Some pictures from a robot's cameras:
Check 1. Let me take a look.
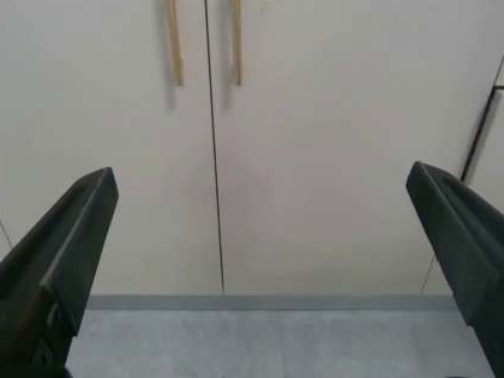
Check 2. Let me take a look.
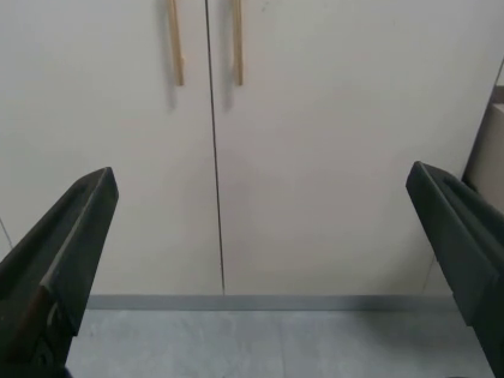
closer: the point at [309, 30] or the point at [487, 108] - The point at [309, 30]
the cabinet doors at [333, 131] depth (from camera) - 23.4in
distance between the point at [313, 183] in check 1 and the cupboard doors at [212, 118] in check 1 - 7.8in
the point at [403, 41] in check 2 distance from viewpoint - 20.6in
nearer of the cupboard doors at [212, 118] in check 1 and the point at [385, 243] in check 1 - The cupboard doors at [212, 118] in check 1
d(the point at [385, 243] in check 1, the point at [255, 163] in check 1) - 11.4in
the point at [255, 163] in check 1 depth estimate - 24.5in
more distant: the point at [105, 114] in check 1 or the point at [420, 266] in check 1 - The point at [420, 266] in check 1
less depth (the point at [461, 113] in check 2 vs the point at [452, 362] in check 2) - The point at [461, 113] in check 2
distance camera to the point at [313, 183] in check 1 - 25.4in
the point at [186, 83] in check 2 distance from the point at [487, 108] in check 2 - 17.5in
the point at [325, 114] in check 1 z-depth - 22.8in
